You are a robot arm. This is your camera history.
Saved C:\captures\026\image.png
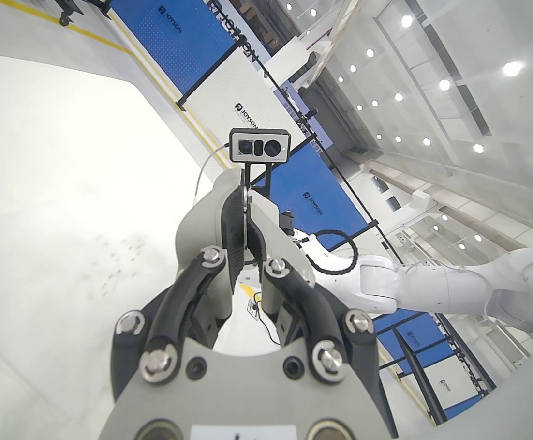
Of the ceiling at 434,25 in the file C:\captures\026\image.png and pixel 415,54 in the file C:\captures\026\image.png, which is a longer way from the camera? Pixel 415,54 in the file C:\captures\026\image.png.
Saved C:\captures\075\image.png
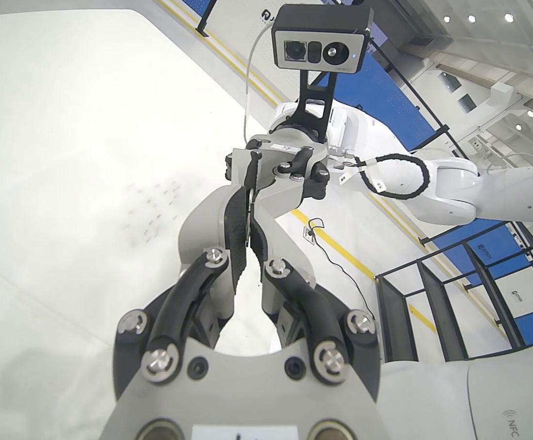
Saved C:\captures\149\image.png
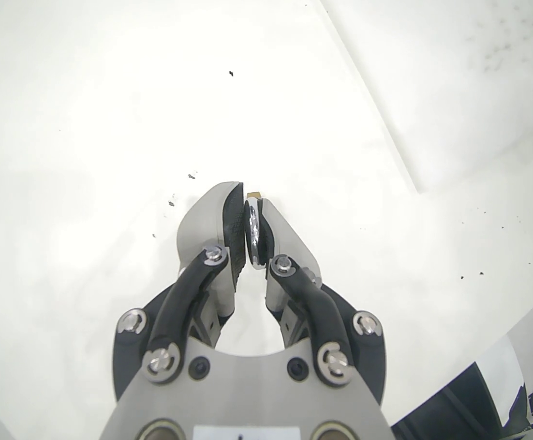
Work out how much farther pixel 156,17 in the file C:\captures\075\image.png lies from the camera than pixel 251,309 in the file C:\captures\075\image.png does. 164cm.
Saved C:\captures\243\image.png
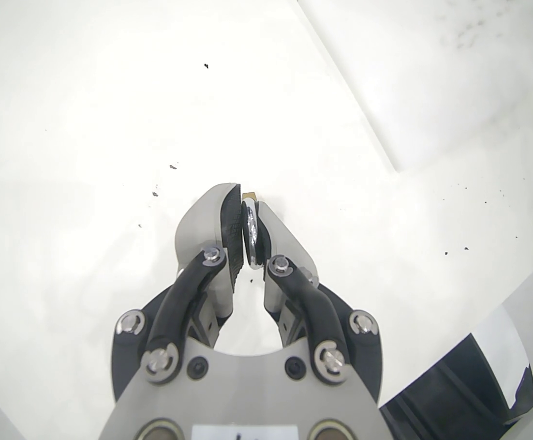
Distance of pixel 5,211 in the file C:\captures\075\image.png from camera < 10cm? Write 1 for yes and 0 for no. 0
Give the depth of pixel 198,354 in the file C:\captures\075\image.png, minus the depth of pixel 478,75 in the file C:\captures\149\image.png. -12cm.
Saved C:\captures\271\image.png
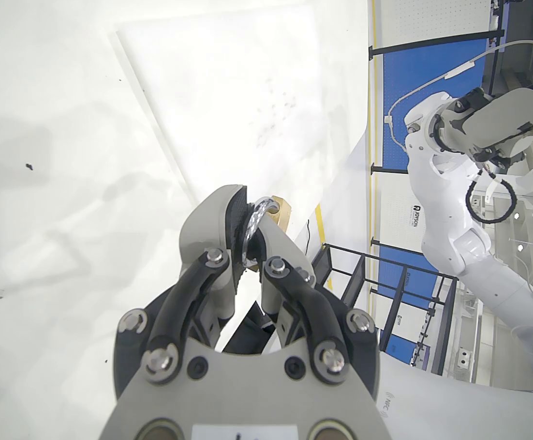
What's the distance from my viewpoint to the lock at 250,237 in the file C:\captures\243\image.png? 12cm.
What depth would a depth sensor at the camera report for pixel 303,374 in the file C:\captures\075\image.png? 6cm.
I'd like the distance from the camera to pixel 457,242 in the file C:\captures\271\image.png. 49cm.
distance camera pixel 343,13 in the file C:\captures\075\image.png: 14cm.
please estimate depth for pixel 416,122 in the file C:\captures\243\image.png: 18cm.
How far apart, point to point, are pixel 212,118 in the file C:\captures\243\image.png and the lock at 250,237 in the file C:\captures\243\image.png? 10cm.
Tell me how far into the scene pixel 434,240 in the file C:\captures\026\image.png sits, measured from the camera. 648cm.
